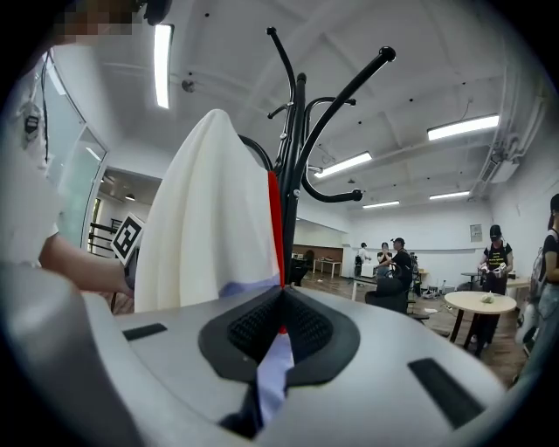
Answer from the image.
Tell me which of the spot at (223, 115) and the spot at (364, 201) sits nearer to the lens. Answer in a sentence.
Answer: The spot at (223, 115) is nearer the lens.
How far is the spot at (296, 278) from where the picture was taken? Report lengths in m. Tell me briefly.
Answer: 2.46 meters, roughly.
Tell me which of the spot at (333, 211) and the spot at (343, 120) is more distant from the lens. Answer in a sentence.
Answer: The spot at (333, 211) is the more distant one.
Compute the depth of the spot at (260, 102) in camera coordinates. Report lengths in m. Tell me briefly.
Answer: Around 2.06 meters.
